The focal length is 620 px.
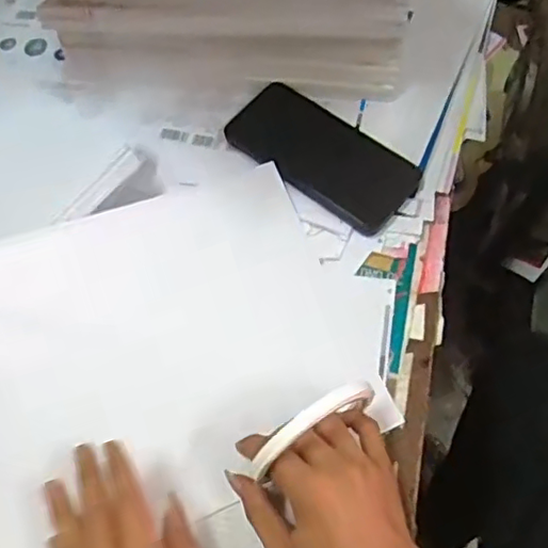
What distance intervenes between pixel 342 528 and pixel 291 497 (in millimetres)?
34

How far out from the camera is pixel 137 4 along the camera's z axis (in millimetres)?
548

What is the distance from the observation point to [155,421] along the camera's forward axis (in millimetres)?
441

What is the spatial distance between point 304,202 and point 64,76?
0.272 metres

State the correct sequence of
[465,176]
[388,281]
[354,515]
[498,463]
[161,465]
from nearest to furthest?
[354,515]
[161,465]
[388,281]
[498,463]
[465,176]

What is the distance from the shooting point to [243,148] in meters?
0.552

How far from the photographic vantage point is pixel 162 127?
0.569 metres

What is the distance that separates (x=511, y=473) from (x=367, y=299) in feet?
0.891

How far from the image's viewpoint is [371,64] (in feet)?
1.788

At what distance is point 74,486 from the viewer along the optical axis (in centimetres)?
39.0

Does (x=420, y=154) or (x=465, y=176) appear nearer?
(x=420, y=154)

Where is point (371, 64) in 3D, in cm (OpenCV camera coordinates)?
(8.6, -18.5, 54.5)

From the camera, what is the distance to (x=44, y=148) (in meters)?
0.560

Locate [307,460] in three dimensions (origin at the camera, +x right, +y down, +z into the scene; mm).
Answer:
(21, 113, 382)

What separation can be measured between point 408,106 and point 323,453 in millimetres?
335

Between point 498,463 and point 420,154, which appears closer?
point 420,154

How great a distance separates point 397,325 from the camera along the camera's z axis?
0.487 metres

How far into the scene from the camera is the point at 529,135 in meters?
0.629

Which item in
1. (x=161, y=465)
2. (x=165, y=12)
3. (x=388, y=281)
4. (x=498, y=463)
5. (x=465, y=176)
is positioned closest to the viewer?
(x=161, y=465)

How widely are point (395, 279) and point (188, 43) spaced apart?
289mm

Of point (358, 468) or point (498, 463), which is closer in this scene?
point (358, 468)

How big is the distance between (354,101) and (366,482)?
35.3cm

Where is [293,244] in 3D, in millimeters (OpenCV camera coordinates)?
(16, -24, 510)
